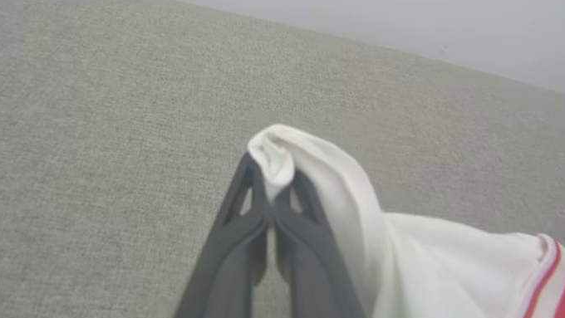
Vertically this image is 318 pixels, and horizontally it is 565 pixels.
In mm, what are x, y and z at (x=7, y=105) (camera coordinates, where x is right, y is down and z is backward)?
(-156, -31, -227)

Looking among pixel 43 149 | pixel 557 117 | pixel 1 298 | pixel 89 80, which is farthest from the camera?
pixel 557 117

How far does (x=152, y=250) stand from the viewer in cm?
18.9

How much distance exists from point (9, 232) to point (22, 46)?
15.0 centimetres

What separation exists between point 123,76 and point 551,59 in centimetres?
61.1

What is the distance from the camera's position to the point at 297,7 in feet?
1.76

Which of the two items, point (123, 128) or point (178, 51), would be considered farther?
point (178, 51)

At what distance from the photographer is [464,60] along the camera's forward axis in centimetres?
59.2

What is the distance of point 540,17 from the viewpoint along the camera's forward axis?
0.54 meters

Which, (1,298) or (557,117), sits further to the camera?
(557,117)

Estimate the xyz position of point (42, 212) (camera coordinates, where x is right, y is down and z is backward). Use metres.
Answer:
(-0.111, 0.024, -0.189)

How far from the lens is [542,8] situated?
53.5 cm

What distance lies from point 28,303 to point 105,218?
0.05 meters

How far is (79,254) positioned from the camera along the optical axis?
18.0 cm

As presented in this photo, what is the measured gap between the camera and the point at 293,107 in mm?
284

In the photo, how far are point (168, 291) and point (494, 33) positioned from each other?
1.878 ft

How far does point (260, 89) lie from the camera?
292 millimetres

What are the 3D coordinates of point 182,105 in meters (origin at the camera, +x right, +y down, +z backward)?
(-0.064, -0.035, -0.260)

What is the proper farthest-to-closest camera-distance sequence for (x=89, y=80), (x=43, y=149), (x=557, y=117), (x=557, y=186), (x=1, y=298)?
(x=557, y=117) > (x=557, y=186) > (x=89, y=80) > (x=43, y=149) > (x=1, y=298)

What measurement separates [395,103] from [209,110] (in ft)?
0.49

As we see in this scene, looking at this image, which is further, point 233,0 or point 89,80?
point 233,0

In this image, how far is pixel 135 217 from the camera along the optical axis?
199 mm

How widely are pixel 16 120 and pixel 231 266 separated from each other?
0.21 meters
